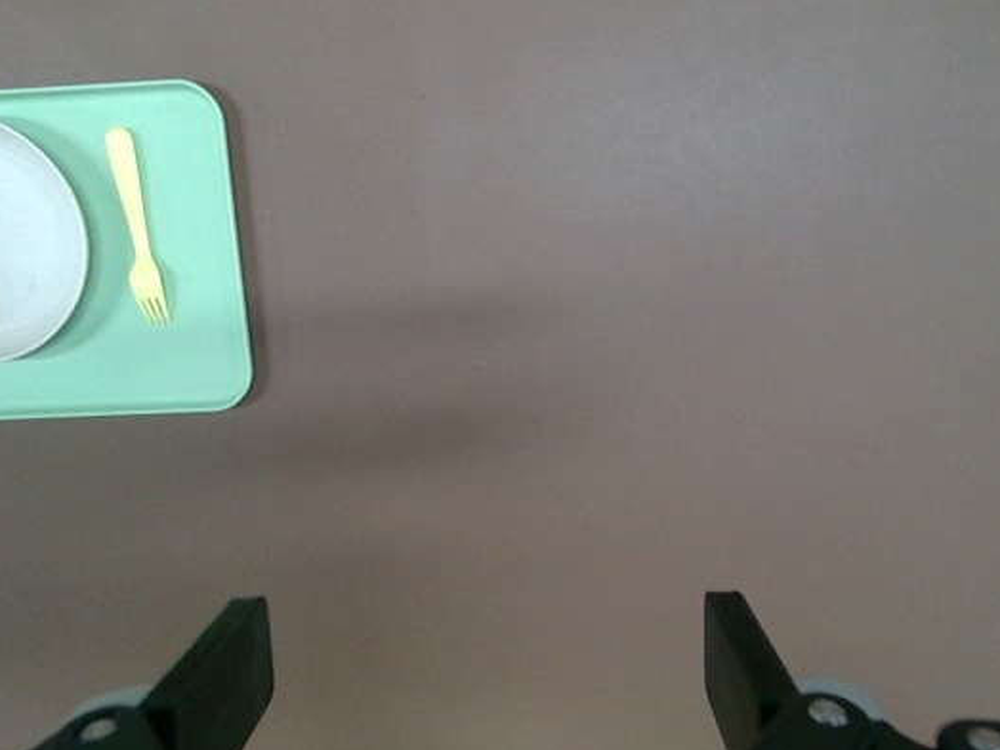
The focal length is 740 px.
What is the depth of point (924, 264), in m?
0.583
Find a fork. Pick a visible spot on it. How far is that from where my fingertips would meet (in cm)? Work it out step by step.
Where the fingertips would meet: pixel (488, 604), depth ≈ 16.4 cm
Fork: pixel (123, 159), depth ≈ 58.2 cm
Ahead = object depth - fingertip depth = 58.2 - 16.4 = 41.8 cm
Right of the fingertips ≈ -31.8 cm
Down from the fingertips ≈ -19.9 cm
Distance = √(ahead² + right² + down²) = √(41.8² + (-31.8)² + (-19.9)²) = 56.2 cm
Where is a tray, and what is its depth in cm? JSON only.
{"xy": [109, 365], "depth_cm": 61.6}
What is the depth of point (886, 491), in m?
0.616
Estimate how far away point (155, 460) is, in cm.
63.4
